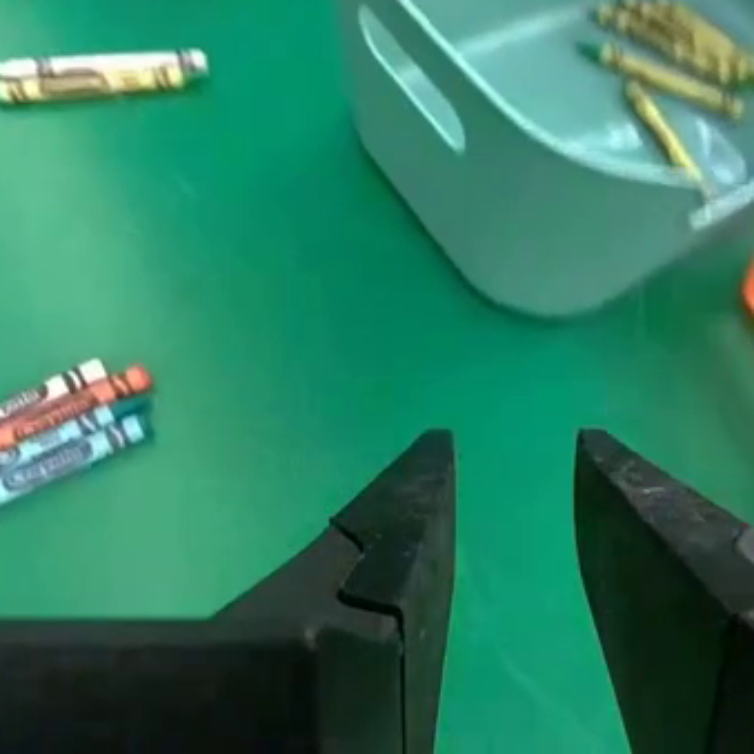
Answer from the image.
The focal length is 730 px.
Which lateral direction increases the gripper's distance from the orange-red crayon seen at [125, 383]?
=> right
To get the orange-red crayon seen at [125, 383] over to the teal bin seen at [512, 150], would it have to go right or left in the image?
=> right
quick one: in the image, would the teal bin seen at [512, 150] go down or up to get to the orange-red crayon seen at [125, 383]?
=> down
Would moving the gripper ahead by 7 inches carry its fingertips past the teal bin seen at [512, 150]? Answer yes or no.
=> yes
